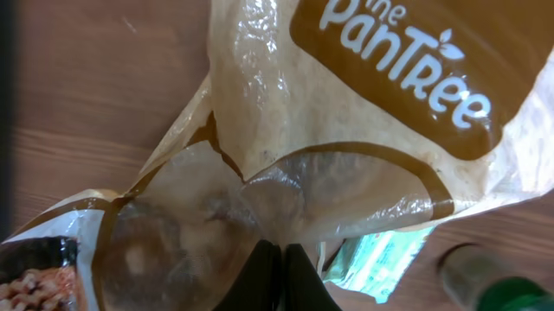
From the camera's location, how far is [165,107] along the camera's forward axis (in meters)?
0.290

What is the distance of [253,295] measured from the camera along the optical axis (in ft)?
0.198

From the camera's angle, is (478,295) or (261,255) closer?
(261,255)

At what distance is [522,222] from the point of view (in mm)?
313

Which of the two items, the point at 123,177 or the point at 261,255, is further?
the point at 123,177

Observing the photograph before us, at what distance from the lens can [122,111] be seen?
11.44 inches

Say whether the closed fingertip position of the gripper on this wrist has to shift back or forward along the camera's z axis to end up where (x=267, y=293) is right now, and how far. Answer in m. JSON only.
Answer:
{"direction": "back", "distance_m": 0.028}

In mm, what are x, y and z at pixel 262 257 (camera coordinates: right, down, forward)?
(-4, 28, 79)

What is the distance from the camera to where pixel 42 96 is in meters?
0.287

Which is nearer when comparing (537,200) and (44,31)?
(44,31)

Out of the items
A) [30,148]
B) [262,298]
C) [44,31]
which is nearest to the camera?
[262,298]

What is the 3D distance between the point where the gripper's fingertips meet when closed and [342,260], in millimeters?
240

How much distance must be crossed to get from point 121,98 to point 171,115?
54mm

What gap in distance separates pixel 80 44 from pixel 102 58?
2.5cm

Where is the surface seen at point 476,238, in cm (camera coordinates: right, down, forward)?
(22.7, 9.4, 31.8)

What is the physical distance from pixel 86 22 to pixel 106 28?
0.75 inches

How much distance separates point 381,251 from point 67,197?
1.136 feet

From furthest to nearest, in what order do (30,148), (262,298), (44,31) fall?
1. (30,148)
2. (44,31)
3. (262,298)

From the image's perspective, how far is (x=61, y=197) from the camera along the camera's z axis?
0.309 meters

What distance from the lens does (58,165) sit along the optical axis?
30.2cm

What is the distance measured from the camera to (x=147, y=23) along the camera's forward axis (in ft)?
0.898

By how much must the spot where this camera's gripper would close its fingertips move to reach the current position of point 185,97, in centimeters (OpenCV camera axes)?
(-9.4, -9.4, 19.2)

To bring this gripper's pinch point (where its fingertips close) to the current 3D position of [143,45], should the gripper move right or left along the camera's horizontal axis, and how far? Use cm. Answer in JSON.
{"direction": "left", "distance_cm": 13.3}

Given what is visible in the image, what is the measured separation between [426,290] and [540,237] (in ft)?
0.462

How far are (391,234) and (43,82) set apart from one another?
387 millimetres

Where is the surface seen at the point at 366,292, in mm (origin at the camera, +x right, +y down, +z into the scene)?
(99, 152, 312)

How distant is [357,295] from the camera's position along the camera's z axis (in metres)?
0.333
